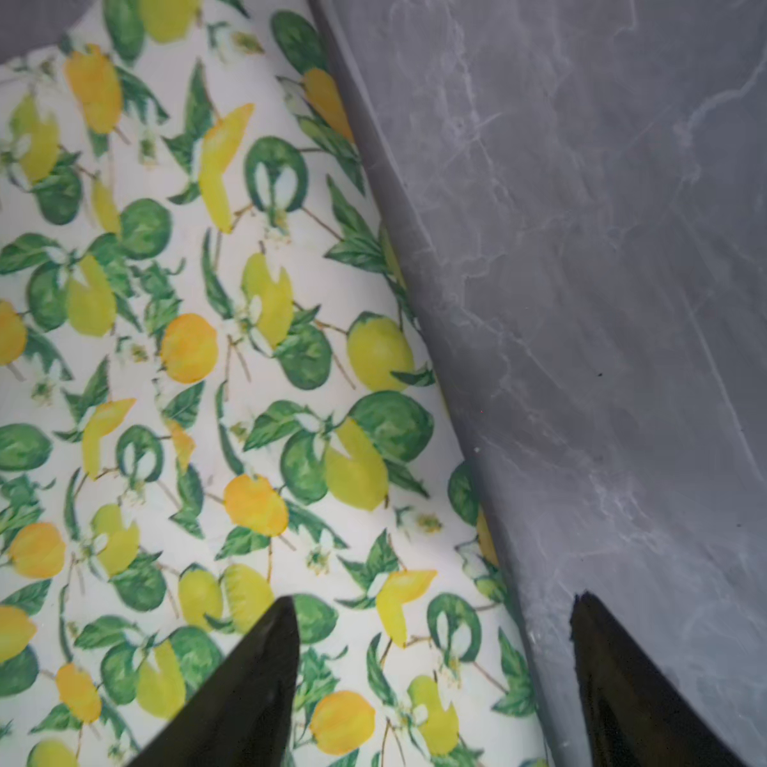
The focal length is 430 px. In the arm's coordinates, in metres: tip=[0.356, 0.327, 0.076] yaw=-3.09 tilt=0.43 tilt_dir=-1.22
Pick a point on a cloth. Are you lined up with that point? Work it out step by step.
Cloth: at (137, 371)
Where the gripper would land: (459, 529)
Offset right in the picture ≈ -0.116 m
Offset up in the picture ≈ 0.048 m
Picture right, in the arm's axes = (cos(yaw), sin(yaw)) = (cos(-3.09), sin(-3.09)) = (-0.999, -0.052)
Picture up, in the arm's axes = (-sin(yaw), cos(yaw)) = (0.052, -0.999)
Move = offset right · picture right + offset up · picture up = -0.116 · (-0.999, -0.052) + 0.048 · (0.052, -0.999) = (0.118, -0.042) m
Target = tip + move = (0.356, 0.327) + (0.118, -0.042) = (0.474, 0.285) m
Length of the move = √(0.118² + (-0.042)²) = 0.125 m
Lined up (within 0.02 m)? 0.125 ≥ 0.02, so no
